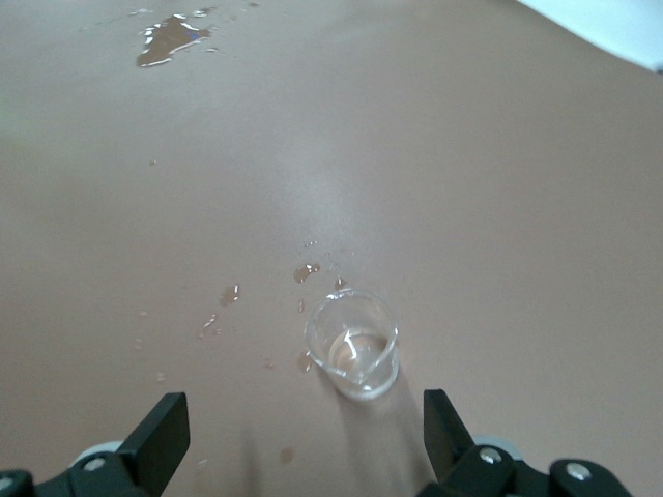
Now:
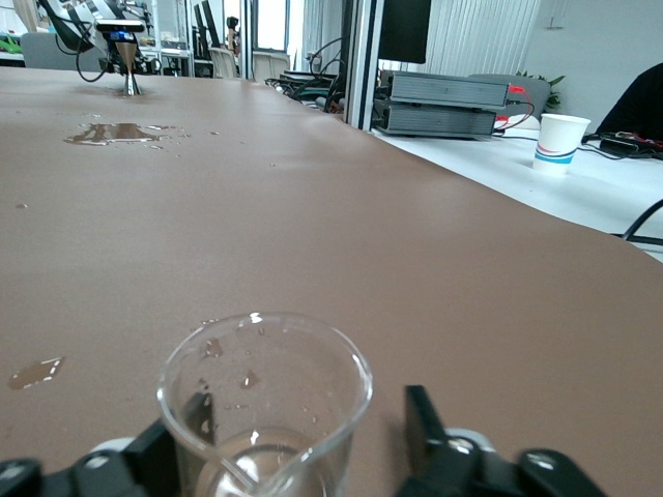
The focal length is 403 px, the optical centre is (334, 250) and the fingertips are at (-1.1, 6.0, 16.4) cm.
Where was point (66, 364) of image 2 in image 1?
[241, 289]
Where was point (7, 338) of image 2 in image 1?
[205, 276]
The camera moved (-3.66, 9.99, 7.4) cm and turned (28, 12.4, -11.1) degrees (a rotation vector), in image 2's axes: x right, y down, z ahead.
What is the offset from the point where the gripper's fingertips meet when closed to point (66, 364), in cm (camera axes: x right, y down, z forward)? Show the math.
Same point in image 1: (241, 289)
Lens distortion: small
Without the rotation = (241, 289) rotated by (-28, -12.4, 11.1) degrees = (83, 495)
Parallax in y = 495 - 364 = 131 px
Pixels from centre = 495 - 250 = 245 px
Depth = (focal length · move down - pixels from centre · move ahead) / parallax = (403 · 9.99 - 245 · 7.4) / 131 = (4025.97 - 1813) / 131 = 2212.97 / 131 = 16.9 cm
Right of the camera ≈ -11.4 cm
Down from the camera ≈ 4.9 cm
From the fingertips = (right, down, depth) - fingertips = (-11.4, 4.9, 16.9) - (-1.1, 6.0, 16.4) = (-10.3, -1.1, 0.5) cm
Between the fingers? no
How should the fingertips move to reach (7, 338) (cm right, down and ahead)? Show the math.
Same point in image 1: (205, 276)
Lens distortion: small
Without the rotation = (205, 276) rotated by (-28, -12.4, 11.1) degrees = (41, 469)
Parallax in y = 469 - 338 = 131 px
Pixels from centre = 469 - 250 = 219 px
Depth = (focal length · move down - pixels from centre · move ahead) / parallax = (403 · 9.99 - 219 · 7.4) / 131 = (4025.97 - 1620.6) / 131 = 2405.37 / 131 = 18.4 cm
Right of the camera ≈ -15.1 cm
Down from the camera ≈ 4.1 cm
From the fingertips = (right, down, depth) - fingertips = (-15.1, 4.1, 18.4) - (-1.1, 6.0, 16.4) = (-14.0, -1.9, 2.0) cm
Between the fingers? no
